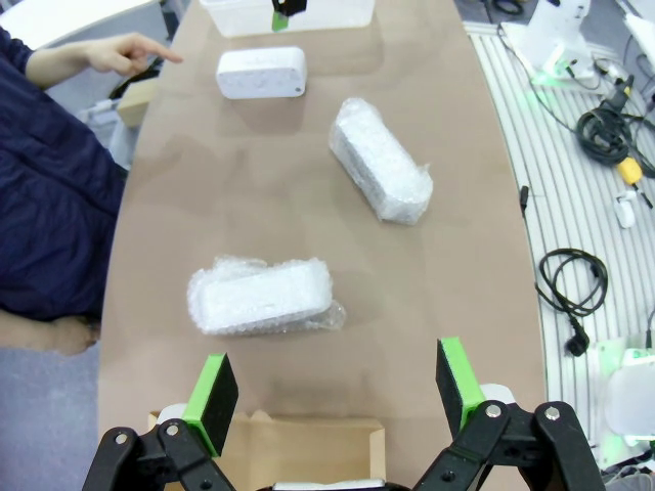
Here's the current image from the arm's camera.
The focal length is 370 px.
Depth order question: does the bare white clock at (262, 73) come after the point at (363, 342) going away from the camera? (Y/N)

Y.

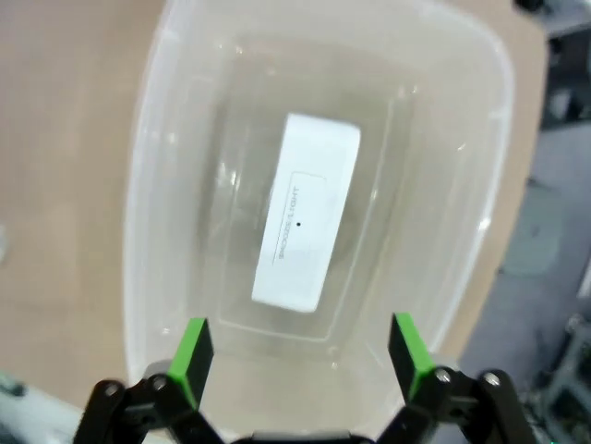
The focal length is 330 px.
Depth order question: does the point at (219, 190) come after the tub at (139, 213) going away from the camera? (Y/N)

Y.

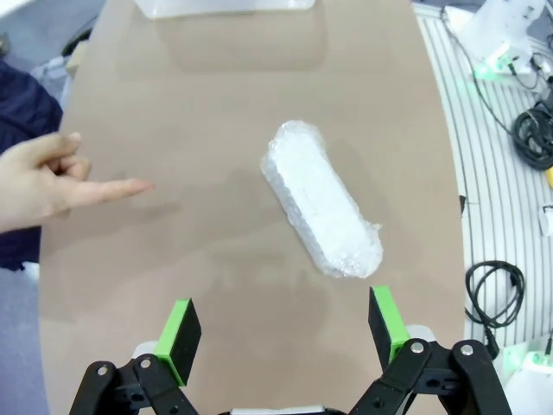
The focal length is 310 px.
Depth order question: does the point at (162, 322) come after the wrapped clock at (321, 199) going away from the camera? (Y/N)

Y.

